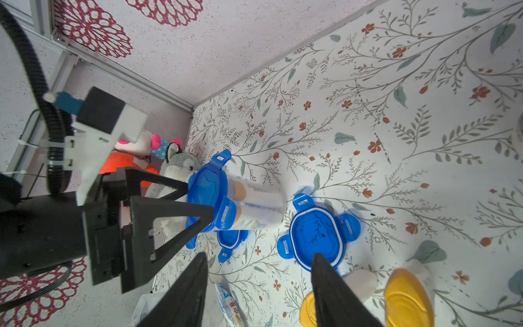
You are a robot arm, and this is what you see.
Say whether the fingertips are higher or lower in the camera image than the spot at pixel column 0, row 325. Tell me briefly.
In the camera image, the fingertips appear higher than the spot at pixel column 0, row 325.

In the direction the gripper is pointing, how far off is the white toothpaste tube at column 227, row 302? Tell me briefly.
About 13 centimeters along the axis.

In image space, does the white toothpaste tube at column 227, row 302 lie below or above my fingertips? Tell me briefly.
The white toothpaste tube at column 227, row 302 appears below the fingertips in the photo.

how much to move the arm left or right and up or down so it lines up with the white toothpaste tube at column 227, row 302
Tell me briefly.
It needs 6 centimeters to the left and 29 centimeters down.

